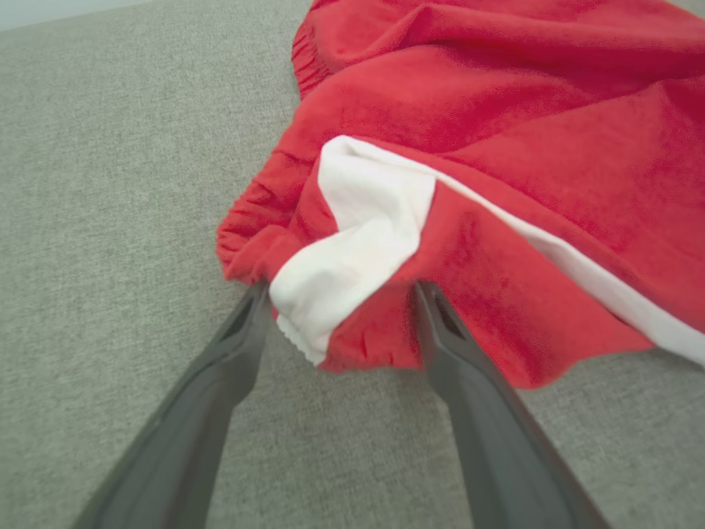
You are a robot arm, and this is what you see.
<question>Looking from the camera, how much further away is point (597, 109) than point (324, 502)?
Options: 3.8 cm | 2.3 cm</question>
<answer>2.3 cm</answer>
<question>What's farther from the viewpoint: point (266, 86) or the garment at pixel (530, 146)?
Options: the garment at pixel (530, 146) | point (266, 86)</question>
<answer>point (266, 86)</answer>
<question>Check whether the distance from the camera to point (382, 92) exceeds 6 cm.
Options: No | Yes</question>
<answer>Yes</answer>
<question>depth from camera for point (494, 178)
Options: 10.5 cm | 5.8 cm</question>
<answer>10.5 cm</answer>
